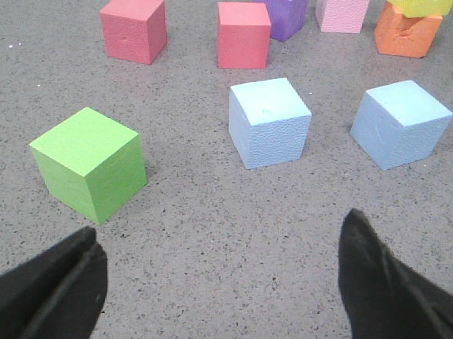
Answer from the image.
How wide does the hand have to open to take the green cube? Around 3.6 inches.
